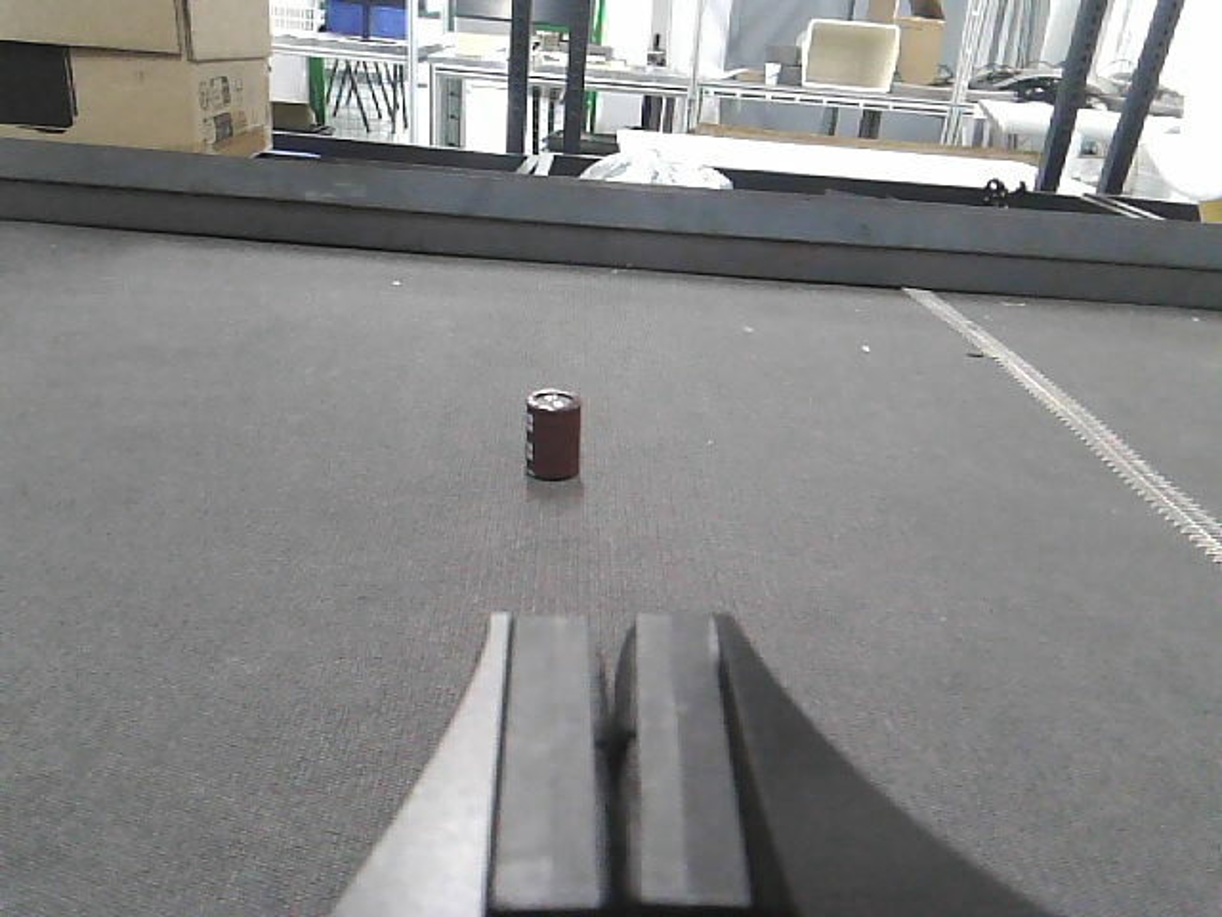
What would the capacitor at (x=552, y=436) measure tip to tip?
approximately 4.9 cm
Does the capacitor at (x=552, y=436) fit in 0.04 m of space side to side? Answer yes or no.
yes
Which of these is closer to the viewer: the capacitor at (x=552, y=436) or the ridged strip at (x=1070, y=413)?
the capacitor
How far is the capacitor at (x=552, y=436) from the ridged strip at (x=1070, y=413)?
approximately 38.2 cm
